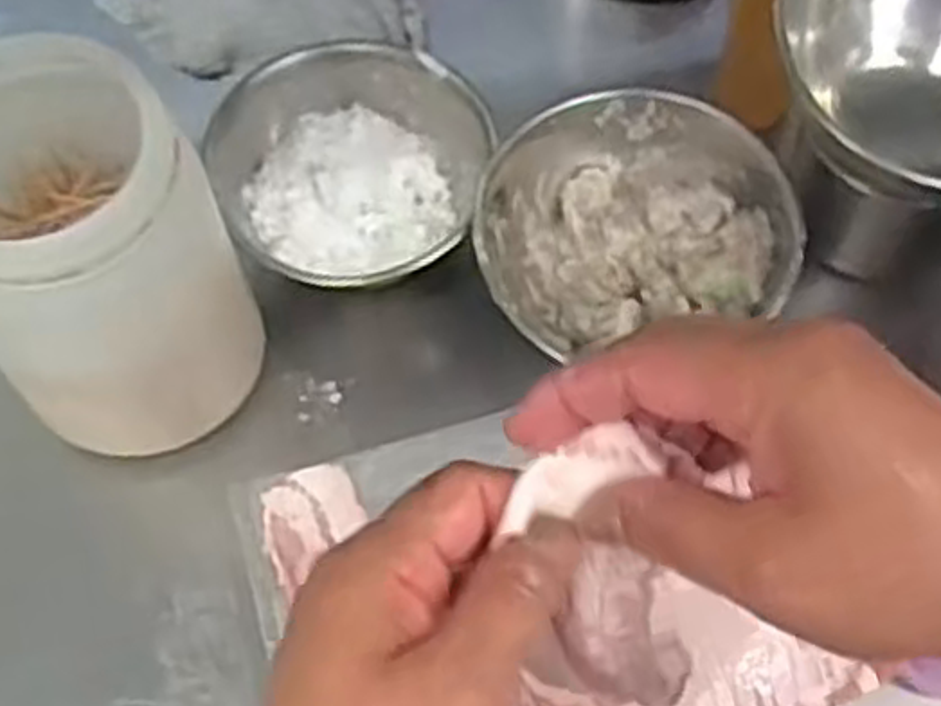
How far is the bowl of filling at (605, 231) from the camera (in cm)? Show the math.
Edges: (472, 227), (806, 227)
True size: about 18.1 cm
Size in the image = 806 - 472 = 334 px
Focal length: about 1190 px
Depth = focal length * true size / size in the image = 1190 * 18.1 / 334 = 64.5 cm
